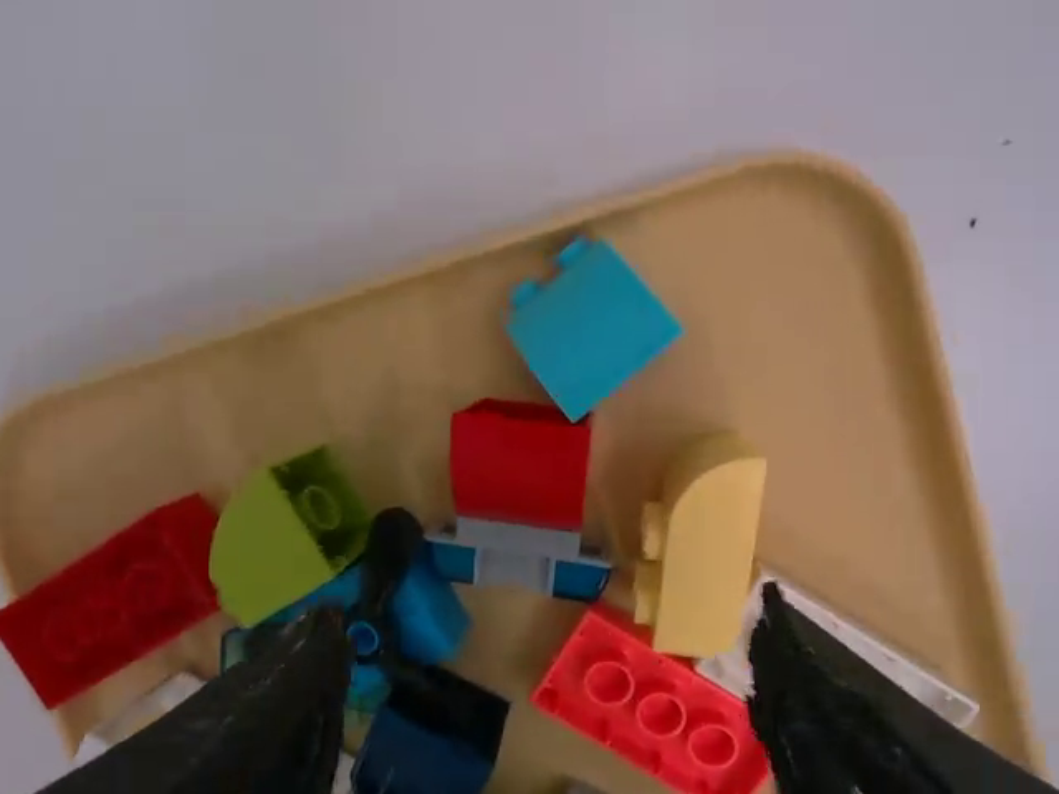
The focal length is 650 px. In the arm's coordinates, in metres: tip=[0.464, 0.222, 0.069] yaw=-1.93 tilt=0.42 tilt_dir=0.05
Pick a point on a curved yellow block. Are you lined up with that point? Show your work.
Curved yellow block: pixel (712, 546)
Going straight down, the gripper lands at: (600, 502)
Gap right in the picture: about 0.028 m
Gap up in the picture: about -0.002 m
Picture right, in the arm's axes = (cos(yaw), sin(yaw)) = (cos(-1.93), sin(-1.93)) = (-0.352, -0.936)
Picture up, in the arm's axes = (-sin(yaw), cos(yaw)) = (0.936, -0.352)
Move = gap right * picture right + gap up * picture up = 0.028 * (-0.352, -0.936) + (-0.002) * (0.936, -0.352) = (-0.012, -0.026) m
Goal = tip + move = (0.464, 0.222) + (-0.012, -0.026) = (0.452, 0.196) m
Length of the move = sqrt((-0.012)^2 + (-0.026)^2) = 0.029 m
Lined up (within 0.02 m)? 0.029 >= 0.02, so no
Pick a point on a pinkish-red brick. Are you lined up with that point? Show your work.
Pinkish-red brick: pixel (654, 703)
Going straight down, the gripper lands at: (600, 502)
Gap right in the picture: about 0.015 m
Gap up in the picture: about -0.053 m
Picture right, in the arm's axes = (cos(yaw), sin(yaw)) = (cos(-1.93), sin(-1.93)) = (-0.352, -0.936)
Picture up, in the arm's axes = (-sin(yaw), cos(yaw)) = (0.936, -0.352)
Move = gap right * picture right + gap up * picture up = 0.015 * (-0.352, -0.936) + (-0.053) * (0.936, -0.352) = (-0.055, 0.005) m
Goal = tip + move = (0.464, 0.222) + (-0.055, 0.005) = (0.409, 0.227) m
Length of the move = sqrt((-0.055)^2 + 0.005^2) = 0.055 m
Lined up (within 0.02 m)? 0.055 >= 0.02, so no
